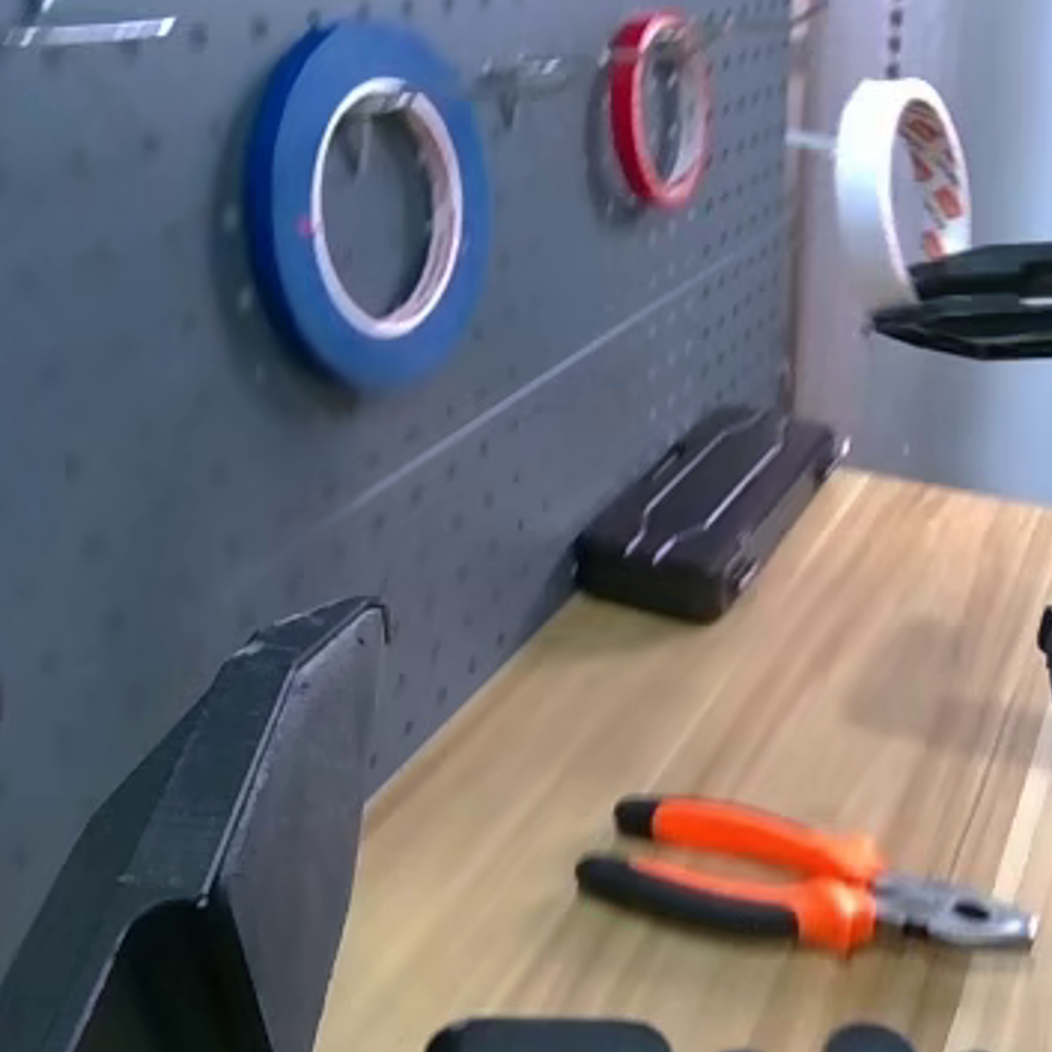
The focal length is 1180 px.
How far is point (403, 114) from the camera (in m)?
0.401
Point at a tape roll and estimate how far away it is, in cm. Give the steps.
Pixel: (350, 70)
Opposite edges: (368, 22), (368, 385)
Size in the image = 385 - 22 = 363 px
True size ≈ 11.4 cm
Depth = focal length · true size / size in the image = 1180 · 11.4 / 363 = 37.1 cm
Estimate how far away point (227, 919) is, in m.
0.081
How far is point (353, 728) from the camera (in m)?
0.115
